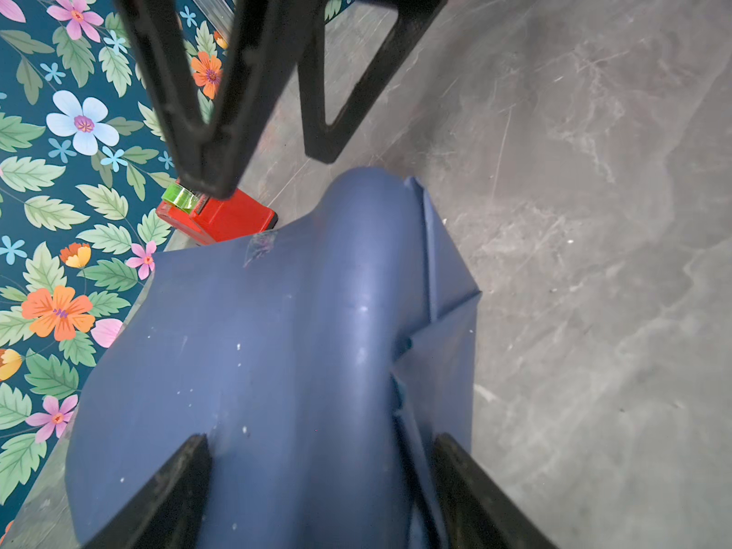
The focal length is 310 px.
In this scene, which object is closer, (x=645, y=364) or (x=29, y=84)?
(x=645, y=364)

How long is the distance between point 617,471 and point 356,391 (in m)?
0.093

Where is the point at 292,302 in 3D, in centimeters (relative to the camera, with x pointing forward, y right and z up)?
(10.0, -2.5, -0.9)

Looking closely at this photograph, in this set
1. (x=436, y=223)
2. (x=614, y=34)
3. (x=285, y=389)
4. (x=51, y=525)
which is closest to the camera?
(x=285, y=389)

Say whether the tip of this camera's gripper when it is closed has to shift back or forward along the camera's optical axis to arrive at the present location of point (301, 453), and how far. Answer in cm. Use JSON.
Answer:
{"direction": "back", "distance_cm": 2.3}

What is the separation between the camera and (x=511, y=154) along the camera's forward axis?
187 millimetres

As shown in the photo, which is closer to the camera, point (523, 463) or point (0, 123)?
point (523, 463)

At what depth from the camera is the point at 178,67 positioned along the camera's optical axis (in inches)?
2.45

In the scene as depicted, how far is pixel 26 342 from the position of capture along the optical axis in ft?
1.172

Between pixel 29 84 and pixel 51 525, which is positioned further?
pixel 29 84

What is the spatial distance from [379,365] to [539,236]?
0.119 metres

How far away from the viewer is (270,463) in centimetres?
7.4

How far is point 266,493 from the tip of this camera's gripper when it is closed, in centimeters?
2.4

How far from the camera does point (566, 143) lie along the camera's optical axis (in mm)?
172

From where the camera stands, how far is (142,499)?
6.3cm

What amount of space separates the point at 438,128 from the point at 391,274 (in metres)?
0.186

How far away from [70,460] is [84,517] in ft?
0.152

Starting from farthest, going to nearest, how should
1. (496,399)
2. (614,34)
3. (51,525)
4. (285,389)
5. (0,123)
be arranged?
1. (0,123)
2. (51,525)
3. (614,34)
4. (496,399)
5. (285,389)

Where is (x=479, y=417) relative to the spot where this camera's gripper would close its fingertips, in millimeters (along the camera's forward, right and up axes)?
(38, 59, -2)

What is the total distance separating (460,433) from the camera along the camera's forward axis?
0.116 m

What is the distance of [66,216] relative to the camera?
400 mm

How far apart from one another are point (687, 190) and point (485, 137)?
0.098m

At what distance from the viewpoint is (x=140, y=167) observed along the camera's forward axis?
0.483m

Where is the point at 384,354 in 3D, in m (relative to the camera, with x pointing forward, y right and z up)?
(0.073, 0.004, -0.018)

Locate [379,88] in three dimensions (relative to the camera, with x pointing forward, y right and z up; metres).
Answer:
(0.128, 0.005, 0.071)

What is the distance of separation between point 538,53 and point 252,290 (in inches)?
9.00

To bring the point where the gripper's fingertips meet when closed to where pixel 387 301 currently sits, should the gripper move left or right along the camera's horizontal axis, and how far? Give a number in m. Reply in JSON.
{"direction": "right", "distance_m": 0.019}
